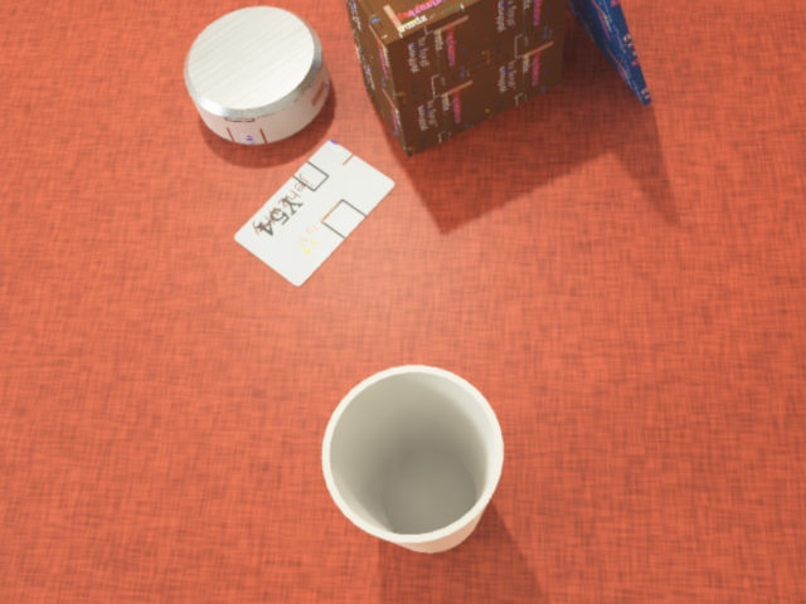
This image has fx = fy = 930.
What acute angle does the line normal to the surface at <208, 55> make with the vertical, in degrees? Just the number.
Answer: 0
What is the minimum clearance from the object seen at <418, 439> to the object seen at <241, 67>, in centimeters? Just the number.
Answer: 21
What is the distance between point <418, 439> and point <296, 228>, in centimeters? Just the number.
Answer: 15
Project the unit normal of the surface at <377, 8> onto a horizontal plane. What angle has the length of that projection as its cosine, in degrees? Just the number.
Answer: 90
